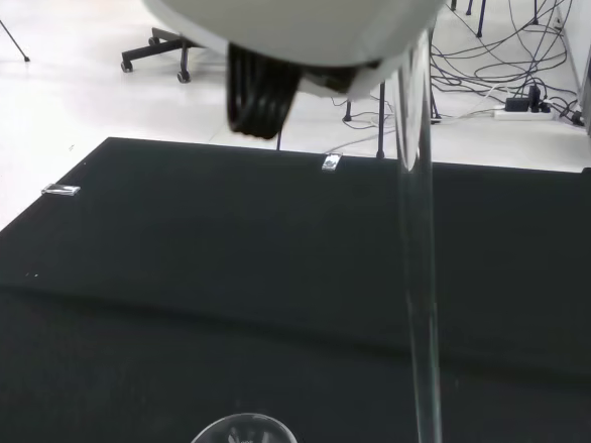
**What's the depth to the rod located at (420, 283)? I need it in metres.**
I'd estimate 0.6 m.

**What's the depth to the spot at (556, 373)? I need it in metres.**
I'd estimate 0.5 m.

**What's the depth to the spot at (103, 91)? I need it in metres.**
I'd estimate 3.0 m.

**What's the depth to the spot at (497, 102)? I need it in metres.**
I'd estimate 2.6 m.

